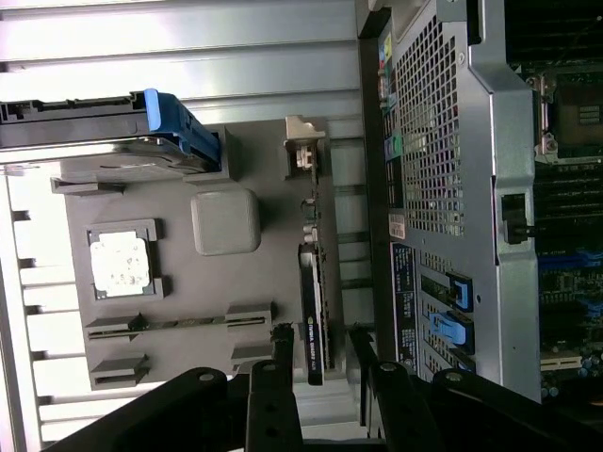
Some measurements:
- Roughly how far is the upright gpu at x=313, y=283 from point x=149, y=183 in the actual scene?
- 16.2 centimeters
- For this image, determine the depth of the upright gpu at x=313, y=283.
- 23.3 centimeters
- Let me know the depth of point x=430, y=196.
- 21.2 centimeters
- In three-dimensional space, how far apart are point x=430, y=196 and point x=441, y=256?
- 3.5 centimeters
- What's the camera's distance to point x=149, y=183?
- 29.8 centimeters
